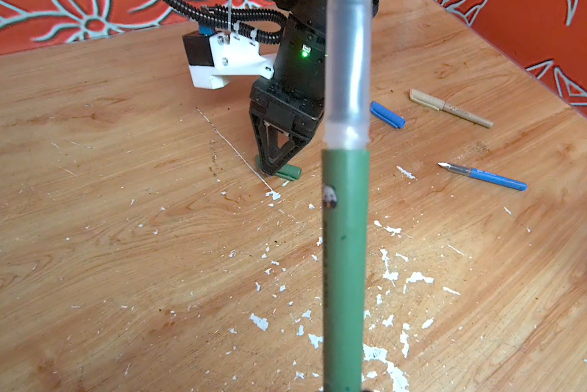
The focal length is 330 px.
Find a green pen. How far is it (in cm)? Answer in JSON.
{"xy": [346, 158], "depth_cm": 8.2}
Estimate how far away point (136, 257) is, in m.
0.33
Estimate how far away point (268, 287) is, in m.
0.33
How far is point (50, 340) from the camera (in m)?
0.28
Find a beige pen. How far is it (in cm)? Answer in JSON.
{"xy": [431, 102], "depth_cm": 52.2}
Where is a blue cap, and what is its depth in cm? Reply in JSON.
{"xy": [379, 110], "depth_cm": 49.0}
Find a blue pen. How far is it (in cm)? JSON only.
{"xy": [471, 172], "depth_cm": 45.5}
